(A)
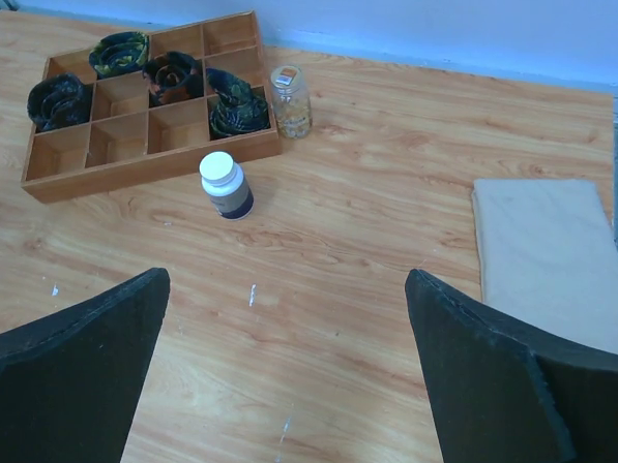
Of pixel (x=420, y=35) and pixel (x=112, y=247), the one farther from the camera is pixel (x=420, y=35).
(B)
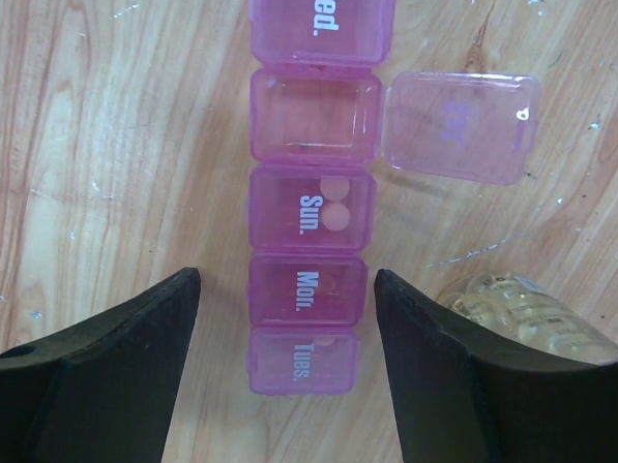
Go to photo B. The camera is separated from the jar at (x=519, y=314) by 5.2 inches.
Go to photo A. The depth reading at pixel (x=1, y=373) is 2.7 inches.
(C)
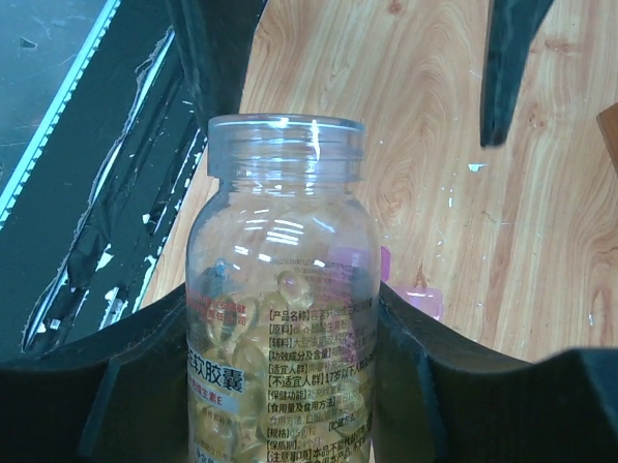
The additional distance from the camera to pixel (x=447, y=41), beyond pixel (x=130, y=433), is 12.1 inches.
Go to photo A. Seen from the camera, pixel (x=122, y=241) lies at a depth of 20.5 inches.
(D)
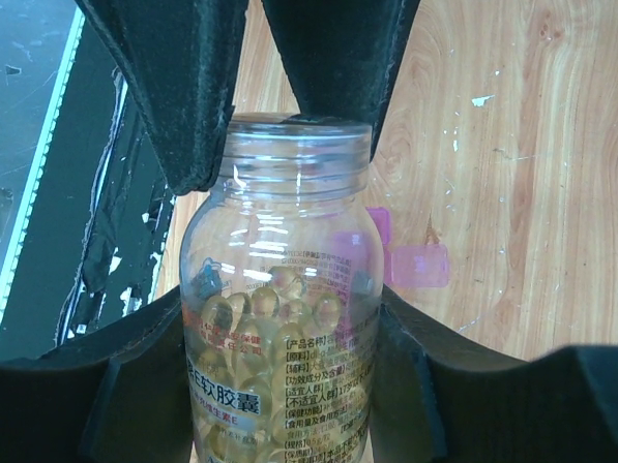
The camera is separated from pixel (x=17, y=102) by 13.4 inches.
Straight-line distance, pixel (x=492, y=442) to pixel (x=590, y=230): 12.3 inches.
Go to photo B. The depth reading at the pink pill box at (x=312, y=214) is 5.0 inches.
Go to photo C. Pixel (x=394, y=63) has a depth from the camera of 14.6 inches.
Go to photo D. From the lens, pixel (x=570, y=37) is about 12.6 inches away.
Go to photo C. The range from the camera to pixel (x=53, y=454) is 2.2 inches.
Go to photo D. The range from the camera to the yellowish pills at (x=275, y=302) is 3.2 inches.
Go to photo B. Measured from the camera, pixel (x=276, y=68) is 4.5 inches away.
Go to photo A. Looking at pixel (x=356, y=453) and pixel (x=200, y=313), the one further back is pixel (x=200, y=313).
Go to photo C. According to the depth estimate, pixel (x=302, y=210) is 3.4 inches from the camera.
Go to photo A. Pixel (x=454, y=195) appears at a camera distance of 19.8 inches.
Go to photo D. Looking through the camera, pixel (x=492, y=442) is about 2.0 inches away.
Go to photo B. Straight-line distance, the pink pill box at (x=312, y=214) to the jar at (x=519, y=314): 3.0 inches.
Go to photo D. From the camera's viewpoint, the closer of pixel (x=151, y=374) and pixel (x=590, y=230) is pixel (x=151, y=374).
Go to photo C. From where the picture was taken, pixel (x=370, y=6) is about 15.0 inches away.
